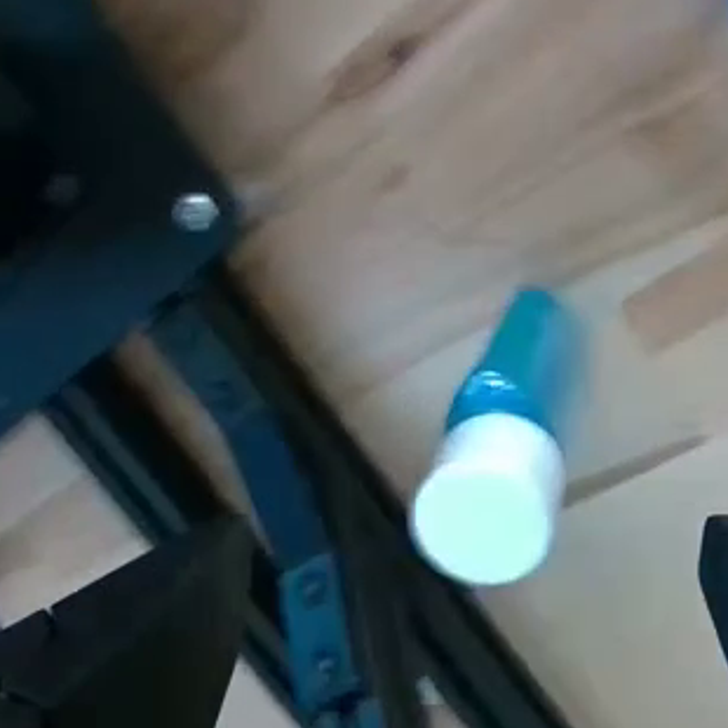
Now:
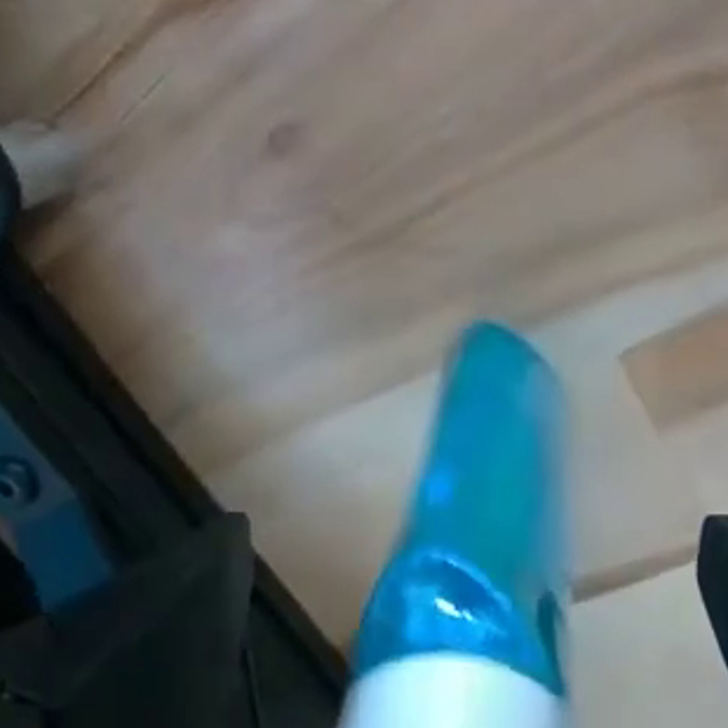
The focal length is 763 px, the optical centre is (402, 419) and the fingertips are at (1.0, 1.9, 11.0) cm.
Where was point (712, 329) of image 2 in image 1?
[680, 282]
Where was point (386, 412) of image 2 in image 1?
[464, 352]
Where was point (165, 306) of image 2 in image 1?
[318, 290]
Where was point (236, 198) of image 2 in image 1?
[366, 215]
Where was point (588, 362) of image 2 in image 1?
[599, 309]
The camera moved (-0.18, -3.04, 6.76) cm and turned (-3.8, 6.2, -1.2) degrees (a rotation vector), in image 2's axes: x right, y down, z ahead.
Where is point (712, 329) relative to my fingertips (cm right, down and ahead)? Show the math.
Match in image 1: (680, 282)
Lens distortion: small
With the camera's turn undone = (680, 282) rotated by (3.8, -6.2, 1.2) degrees = (596, 239)
Parallax in x = 596 − 712 = -116 px
Pixels from centre = 596 − 402 = 194 px
Depth = (focal length × move right − pixels from centre × move ahead) ÷ parallax = (763 × (-0.18) − 194 × 6.76) ÷ (-116) = (-137.34 − 1311.44) ÷ (-116) = -1448.78 ÷ (-116) = 12.5 cm
Right of the camera = (x − centre x) × depth ÷ focal length = (712 − 402) × 12.5 ÷ 763 = 5.1 cm
Down from the camera = (y − centre y) × depth ÷ focal length = (329 − 419) × 12.5 ÷ 763 = -1.5 cm
From the fingertips = (right, down, depth) − fingertips = (5.1, -1.5, 12.5) − (1.0, 1.9, 11.0) = (4.1, -3.4, 1.5) cm
Between the fingers? no
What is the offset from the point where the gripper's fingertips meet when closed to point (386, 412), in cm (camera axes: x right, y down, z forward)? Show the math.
Match in image 1: (464, 352)
Lens distortion: small
With the camera's turn undone = (464, 352) rotated by (3.8, -6.2, 1.2) degrees = (383, 301)
Parallax in y = 301 − 412 = -111 px
Pixels from centre = 301 − 419 = -118 px
Depth = (focal length × move down − pixels from centre × move ahead) ÷ parallax = (763 × (-3.04) − (-118) × 6.76) ÷ (-111) = (-2319.52 − (-797.68)) ÷ (-111) = -1521.84 ÷ (-111) = 13.7 cm
Right of the camera = (x − centre x) × depth ÷ focal length = (386 − 402) × 13.7 ÷ 763 = -0.3 cm
Down from the camera = (y − centre y) × depth ÷ focal length = (412 − 419) × 13.7 ÷ 763 = -0.1 cm
From the fingertips = (right, down, depth) − fingertips = (-0.3, -0.1, 13.7) − (1.0, 1.9, 11.0) = (-1.3, -2.0, 2.7) cm
Between the fingers? no
